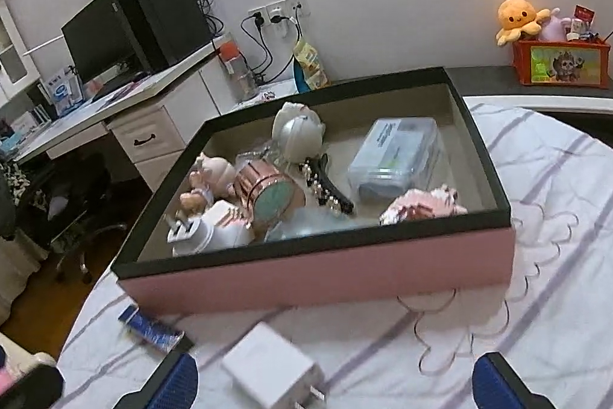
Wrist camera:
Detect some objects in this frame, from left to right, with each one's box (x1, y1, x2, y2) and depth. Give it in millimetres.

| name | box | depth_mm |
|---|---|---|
| pink box | [112, 68, 515, 315] | 196 |
| black hair clip | [301, 153, 354, 215] | 331 |
| clear plastic case | [348, 118, 442, 203] | 277 |
| red box | [513, 40, 610, 89] | 883 |

